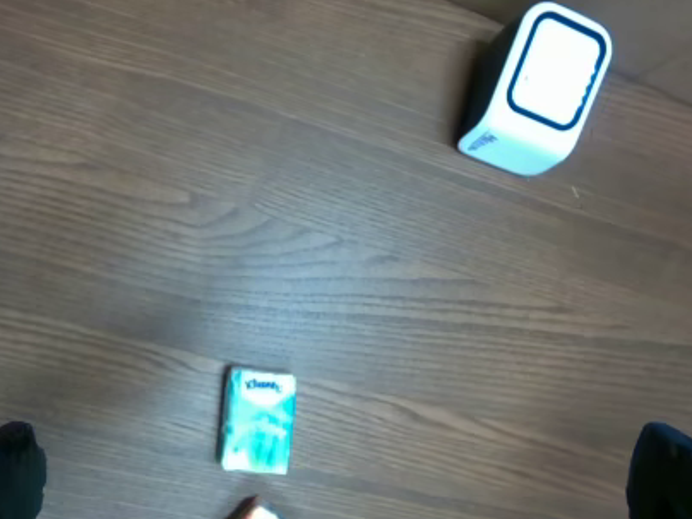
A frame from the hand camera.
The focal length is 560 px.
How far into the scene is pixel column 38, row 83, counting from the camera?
I'd say 16.3 in.
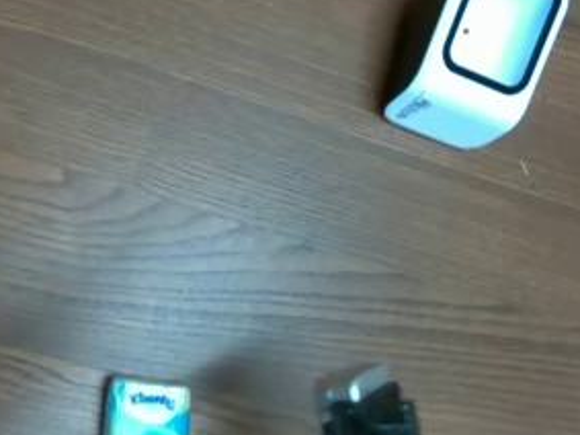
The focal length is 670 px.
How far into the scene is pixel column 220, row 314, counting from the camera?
I'd say 18.2 in.
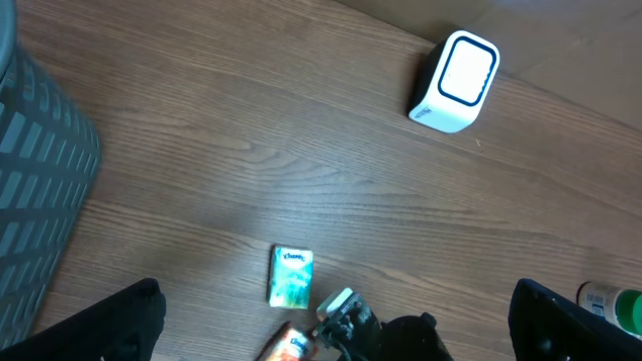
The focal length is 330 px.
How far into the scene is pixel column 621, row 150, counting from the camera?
I'd say 24.8 in.
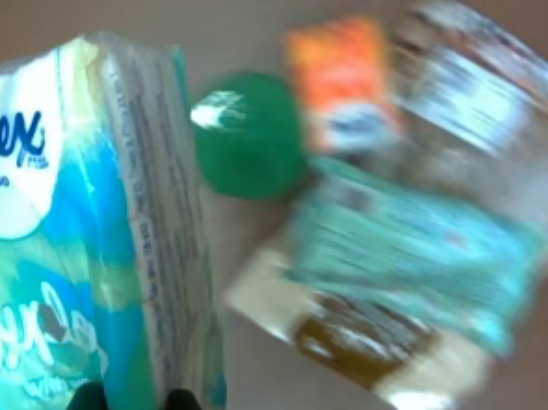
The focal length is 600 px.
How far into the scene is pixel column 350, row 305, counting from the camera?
I'd say 15.0 in.
